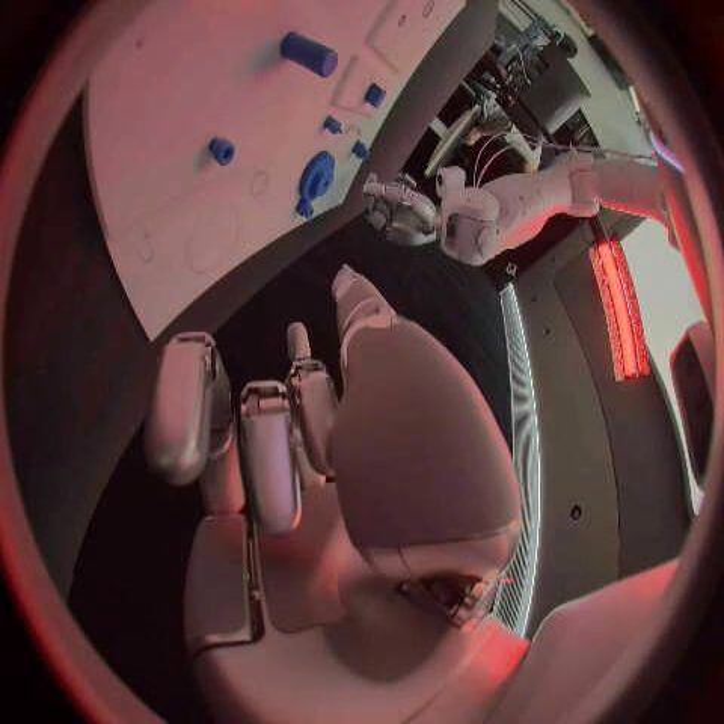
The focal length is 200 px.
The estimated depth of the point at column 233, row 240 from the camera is 0.182 m.
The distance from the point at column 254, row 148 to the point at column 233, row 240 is 0.086 m.
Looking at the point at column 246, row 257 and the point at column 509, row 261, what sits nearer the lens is the point at column 246, row 257.
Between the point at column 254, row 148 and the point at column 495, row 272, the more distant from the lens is the point at column 495, row 272.
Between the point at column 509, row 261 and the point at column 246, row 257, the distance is 2.860 m.
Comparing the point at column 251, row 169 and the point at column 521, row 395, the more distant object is the point at column 521, row 395.
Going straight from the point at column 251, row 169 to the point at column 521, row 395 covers 1.844 m.
